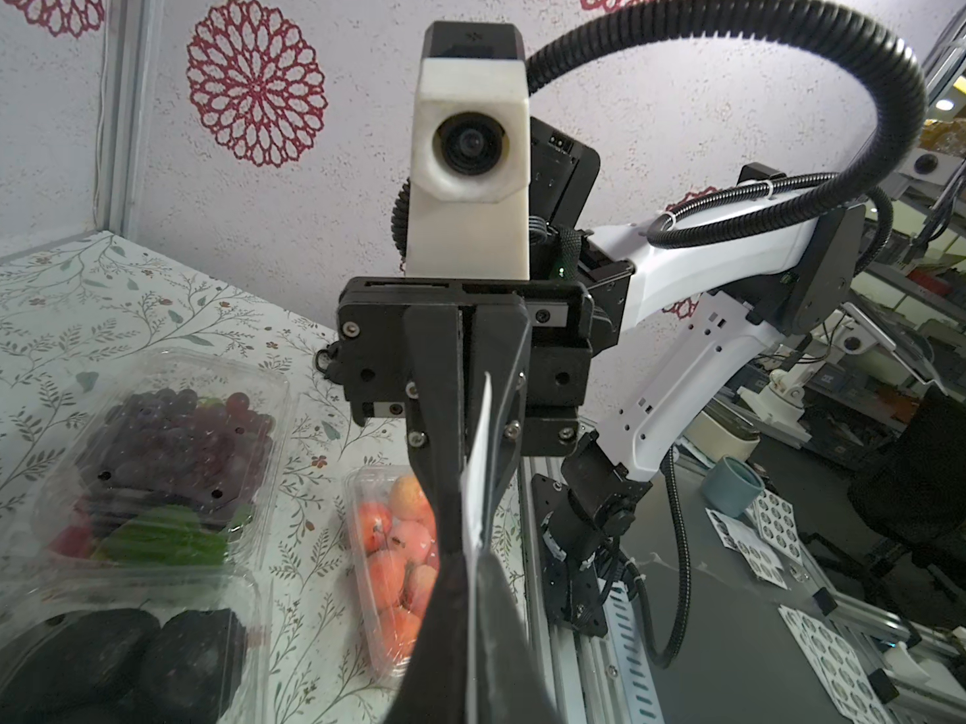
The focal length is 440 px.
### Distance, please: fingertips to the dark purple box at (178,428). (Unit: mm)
about 363 mm

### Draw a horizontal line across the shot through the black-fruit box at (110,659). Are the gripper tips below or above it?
above

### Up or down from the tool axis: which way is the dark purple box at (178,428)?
down

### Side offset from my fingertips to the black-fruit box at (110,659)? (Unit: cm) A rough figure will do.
20 cm left

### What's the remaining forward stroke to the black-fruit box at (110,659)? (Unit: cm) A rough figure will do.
about 8 cm

